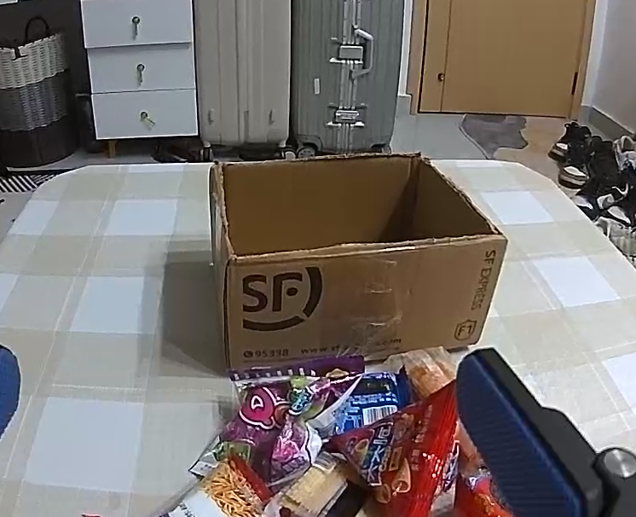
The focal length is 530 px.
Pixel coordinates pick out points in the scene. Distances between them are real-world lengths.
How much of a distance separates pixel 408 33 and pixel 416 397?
2.472 m

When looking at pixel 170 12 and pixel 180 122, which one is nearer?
pixel 170 12

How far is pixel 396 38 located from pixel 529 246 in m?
1.374

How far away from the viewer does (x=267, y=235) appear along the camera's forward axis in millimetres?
571

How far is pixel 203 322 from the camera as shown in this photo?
491 millimetres

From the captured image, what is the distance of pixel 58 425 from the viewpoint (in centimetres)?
36.6

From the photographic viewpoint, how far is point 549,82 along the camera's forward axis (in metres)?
2.787

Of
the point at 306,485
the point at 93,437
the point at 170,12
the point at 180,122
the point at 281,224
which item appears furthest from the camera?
the point at 180,122

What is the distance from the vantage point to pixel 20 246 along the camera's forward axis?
22.02 inches

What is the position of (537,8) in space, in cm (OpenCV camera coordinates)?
(128.7, -134.3, 253.1)

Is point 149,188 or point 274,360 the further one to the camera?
point 149,188

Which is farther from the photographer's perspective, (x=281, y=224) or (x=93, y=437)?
(x=281, y=224)

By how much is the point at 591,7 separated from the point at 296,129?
6.844 ft

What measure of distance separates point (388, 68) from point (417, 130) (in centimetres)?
68.3

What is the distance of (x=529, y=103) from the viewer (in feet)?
9.307

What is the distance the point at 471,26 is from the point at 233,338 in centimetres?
263.1

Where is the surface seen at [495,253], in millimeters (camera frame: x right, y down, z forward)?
(149, -1, 423)

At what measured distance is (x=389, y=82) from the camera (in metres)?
1.869

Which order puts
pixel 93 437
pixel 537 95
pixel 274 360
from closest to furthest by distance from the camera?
pixel 93 437 → pixel 274 360 → pixel 537 95

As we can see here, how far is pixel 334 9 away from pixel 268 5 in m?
0.231

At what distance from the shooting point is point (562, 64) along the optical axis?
274.0 cm

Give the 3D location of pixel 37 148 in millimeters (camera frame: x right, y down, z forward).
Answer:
(-1143, -440, 1897)

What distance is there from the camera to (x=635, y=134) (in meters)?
2.451
